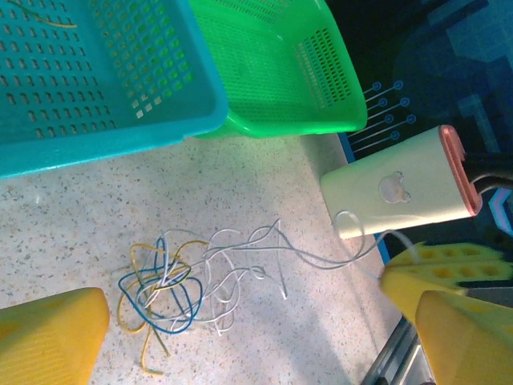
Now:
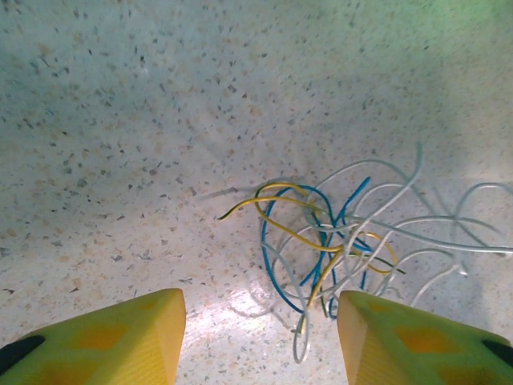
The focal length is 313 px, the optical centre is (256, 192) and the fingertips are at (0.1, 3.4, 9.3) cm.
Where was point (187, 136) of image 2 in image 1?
[92, 227]
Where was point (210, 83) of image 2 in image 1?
[106, 197]
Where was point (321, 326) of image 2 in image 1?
[193, 345]
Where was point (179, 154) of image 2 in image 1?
[88, 237]
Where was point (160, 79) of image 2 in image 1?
[76, 197]
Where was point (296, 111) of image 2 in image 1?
[160, 208]
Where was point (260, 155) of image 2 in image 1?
[139, 235]
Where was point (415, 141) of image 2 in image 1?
[245, 220]
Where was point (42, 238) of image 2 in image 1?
out of view
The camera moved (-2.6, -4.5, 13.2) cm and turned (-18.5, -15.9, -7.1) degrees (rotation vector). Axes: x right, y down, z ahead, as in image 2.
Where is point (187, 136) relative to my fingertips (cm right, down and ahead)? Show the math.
In image 1: (92, 227)
Lens distortion: small
Corrected for the turn = (92, 227) rotated by (18.5, 15.9, 7.1) degrees = (192, 112)
Disparity in y = 112 - 136 = -24 px
Pixels from centre = 112 - 192 = -80 px
Depth = (focal length × move down - pixels from centre × move ahead) / disparity = (313 × (-4.5) - (-80) × 13.2) / (-24) = (-1408.5 - (-1056)) / (-24) = -352.5 / (-24) = 14.7 cm
Right of the camera = (x - centre x) × depth / focal length = (187 - 256) × 14.7 / 313 = -3.2 cm
Down from the camera = (y - centre y) × depth / focal length = (136 - 192) × 14.7 / 313 = -2.6 cm
Offset = (right, down, depth) - fingertips = (-3.2, -2.6, 14.7) - (0.1, 3.4, 9.3) = (-3.3, -6.0, 5.4) cm
Between the fingers? no
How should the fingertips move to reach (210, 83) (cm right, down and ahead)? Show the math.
In image 1: (106, 197)
Lens distortion: small
Corrected for the turn = (106, 197) rotated by (18.5, 15.9, 7.1) degrees = (204, 83)
Disparity in x = 204 - 210 = -6 px, too small to triangulate
Estimated depth ≈ 15.4 cm
Right of the camera = (x - centre x) × depth / focal length = (210 - 256) × 15.4 / 313 = -2.3 cm
Down from the camera = (y - centre y) × depth / focal length = (83 - 192) × 15.4 / 313 = -5.4 cm
Offset = (right, down, depth) - fingertips = (-2.3, -5.4, 15.4) - (0.1, 3.4, 9.3) = (-2.4, -8.8, 6.1) cm
Between the fingers? no
